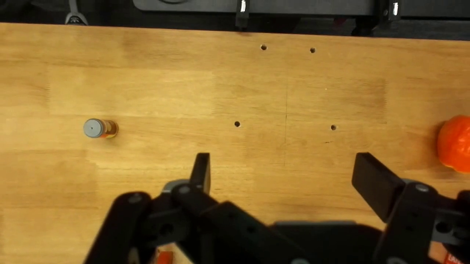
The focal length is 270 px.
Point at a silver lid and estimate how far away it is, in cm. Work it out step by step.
Location: (93, 125)
Opposite edges: (83, 128), (103, 128)
Span in the image = 103 - 83 = 20 px
Physical span: about 2.8 cm
Distance from the camera = focal length * physical span / span in the image = 270 * 2.8 / 20 = 37.8 cm
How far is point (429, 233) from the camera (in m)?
0.083
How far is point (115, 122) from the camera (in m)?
0.436
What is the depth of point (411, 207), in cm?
9.6
